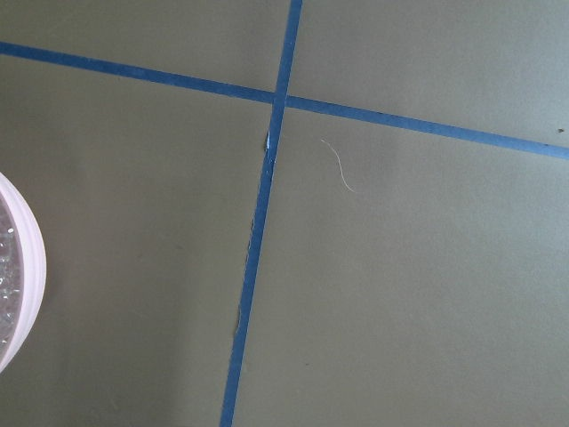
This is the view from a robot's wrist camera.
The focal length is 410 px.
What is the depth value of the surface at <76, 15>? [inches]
13.4 in.

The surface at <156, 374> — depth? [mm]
338 mm.

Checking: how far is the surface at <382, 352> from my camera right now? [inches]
14.0 in.

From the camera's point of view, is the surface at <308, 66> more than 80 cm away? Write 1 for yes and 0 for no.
0

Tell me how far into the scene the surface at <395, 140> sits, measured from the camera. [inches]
14.3 in.

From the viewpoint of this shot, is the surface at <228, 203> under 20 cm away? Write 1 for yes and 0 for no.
0

